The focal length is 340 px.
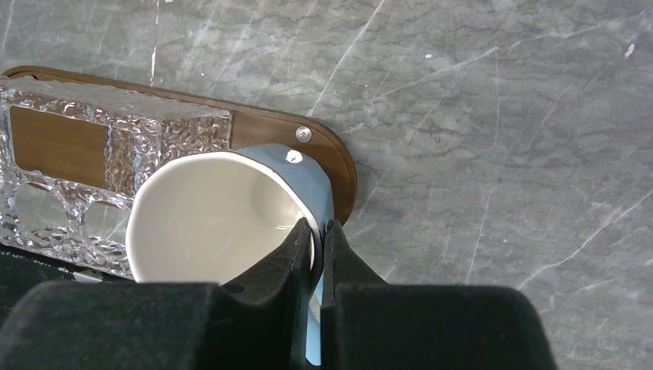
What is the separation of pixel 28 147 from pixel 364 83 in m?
0.208

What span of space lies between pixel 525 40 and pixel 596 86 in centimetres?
5.8

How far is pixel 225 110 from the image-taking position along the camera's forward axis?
0.771ft

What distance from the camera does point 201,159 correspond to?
0.129 m

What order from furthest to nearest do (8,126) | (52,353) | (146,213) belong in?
1. (8,126)
2. (146,213)
3. (52,353)

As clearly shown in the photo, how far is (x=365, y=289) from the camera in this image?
33 millimetres

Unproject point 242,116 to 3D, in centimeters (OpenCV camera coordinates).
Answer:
(-6.5, -4.9, 24.1)

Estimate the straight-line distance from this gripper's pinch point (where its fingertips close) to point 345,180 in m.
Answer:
0.093

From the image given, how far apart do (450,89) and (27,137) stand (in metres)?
0.260

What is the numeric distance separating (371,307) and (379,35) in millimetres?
240

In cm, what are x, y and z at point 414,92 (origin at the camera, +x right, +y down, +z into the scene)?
(6.0, -6.7, 24.5)

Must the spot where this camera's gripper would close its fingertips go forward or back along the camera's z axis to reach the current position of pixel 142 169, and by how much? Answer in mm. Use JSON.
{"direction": "forward", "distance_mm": 22}

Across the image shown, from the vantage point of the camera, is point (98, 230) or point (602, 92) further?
point (602, 92)

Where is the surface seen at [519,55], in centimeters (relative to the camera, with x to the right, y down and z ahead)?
(12.9, -8.8, 22.9)

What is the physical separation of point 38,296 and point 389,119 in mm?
238

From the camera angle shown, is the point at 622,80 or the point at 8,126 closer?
the point at 8,126

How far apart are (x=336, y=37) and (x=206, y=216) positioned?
15.8 cm

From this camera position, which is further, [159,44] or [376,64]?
[159,44]

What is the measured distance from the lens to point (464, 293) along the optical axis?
33 millimetres

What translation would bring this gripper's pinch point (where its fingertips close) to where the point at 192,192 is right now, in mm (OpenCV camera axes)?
(-61, -14, 9)

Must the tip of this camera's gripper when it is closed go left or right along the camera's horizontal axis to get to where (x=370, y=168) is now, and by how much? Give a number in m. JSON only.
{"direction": "right", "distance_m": 0.036}

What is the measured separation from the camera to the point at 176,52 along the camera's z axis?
0.264 meters

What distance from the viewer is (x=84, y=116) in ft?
0.551

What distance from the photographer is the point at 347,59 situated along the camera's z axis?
0.246m

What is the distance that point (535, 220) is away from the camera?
253 mm

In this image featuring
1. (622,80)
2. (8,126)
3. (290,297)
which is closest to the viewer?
(290,297)

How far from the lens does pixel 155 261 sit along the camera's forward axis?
0.147 metres
